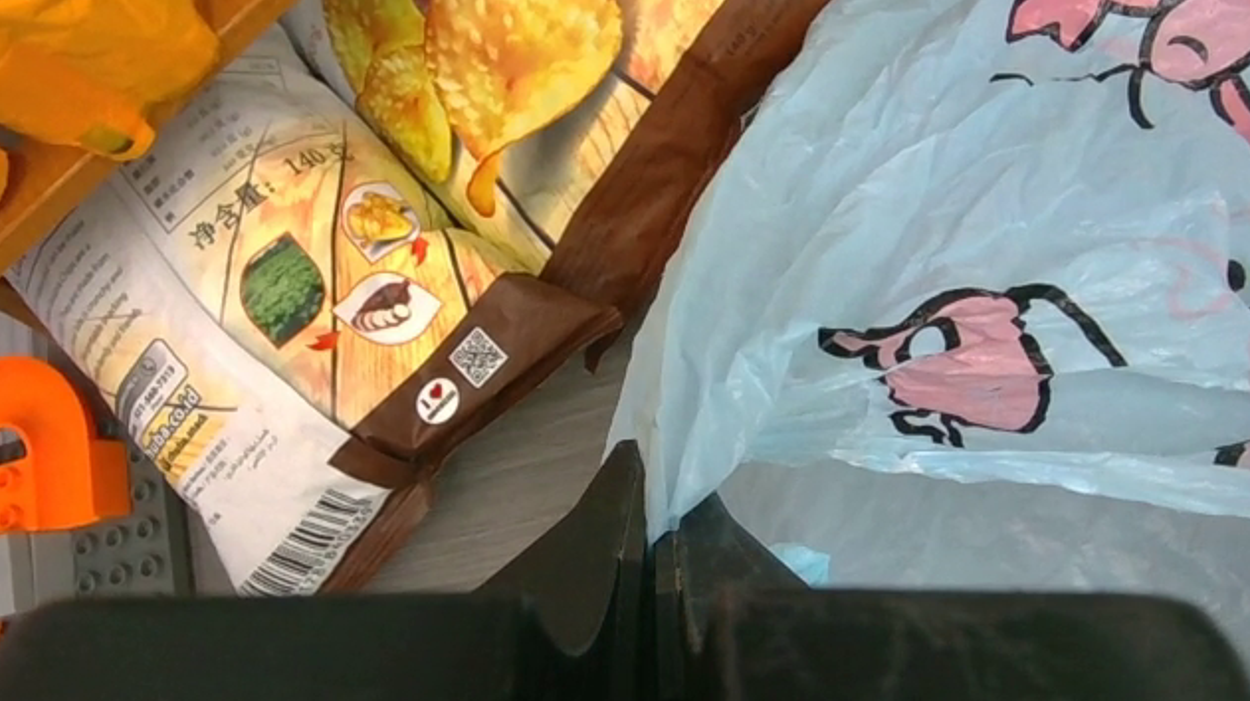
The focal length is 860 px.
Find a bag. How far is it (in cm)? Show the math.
Location: (306, 335)
Opposite edges: (155, 460), (421, 189)
Apparent size = √((421 − 155)² + (460 − 189)²) = 380 px
Physical size ≈ 12.7 cm
Distance from the camera = focal length × physical size ÷ apparent size = 860 × 12.7 ÷ 380 = 28.7 cm
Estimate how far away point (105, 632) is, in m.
0.033
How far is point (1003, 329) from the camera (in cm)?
14.1
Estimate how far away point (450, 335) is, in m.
0.287
